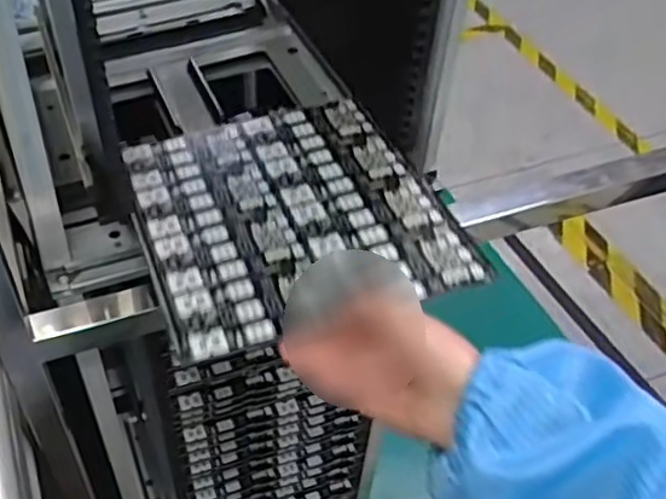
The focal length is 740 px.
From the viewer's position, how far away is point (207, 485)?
0.817 meters

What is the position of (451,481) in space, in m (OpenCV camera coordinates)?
(0.058, 0.118, 0.378)

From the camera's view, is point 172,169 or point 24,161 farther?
point 172,169

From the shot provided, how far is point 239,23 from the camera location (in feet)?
2.642

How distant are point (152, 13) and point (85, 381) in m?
0.435

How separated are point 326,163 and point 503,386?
0.840 ft

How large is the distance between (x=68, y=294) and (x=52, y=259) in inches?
1.15

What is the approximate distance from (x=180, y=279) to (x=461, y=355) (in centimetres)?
18.9

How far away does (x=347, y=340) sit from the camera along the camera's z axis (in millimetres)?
446

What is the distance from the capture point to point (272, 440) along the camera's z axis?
0.814m

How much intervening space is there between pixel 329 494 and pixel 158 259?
57.2 centimetres

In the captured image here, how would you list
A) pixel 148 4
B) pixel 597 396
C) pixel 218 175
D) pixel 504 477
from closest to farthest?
pixel 504 477, pixel 597 396, pixel 218 175, pixel 148 4

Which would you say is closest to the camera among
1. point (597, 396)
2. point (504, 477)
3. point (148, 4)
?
point (504, 477)

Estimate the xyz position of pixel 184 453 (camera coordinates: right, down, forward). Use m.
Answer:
(-0.160, 0.220, 0.763)

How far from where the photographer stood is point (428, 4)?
1.728 ft

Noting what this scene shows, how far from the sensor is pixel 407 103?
1.931 ft

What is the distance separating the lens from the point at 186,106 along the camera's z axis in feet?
2.294

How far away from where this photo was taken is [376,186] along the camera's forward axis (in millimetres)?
573

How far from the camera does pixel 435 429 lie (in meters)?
0.420

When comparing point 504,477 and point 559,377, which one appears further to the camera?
point 559,377

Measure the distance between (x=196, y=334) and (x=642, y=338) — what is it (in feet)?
4.913

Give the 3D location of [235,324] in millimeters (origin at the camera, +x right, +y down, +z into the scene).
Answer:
(-63, 48, 460)

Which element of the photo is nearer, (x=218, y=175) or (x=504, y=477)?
(x=504, y=477)
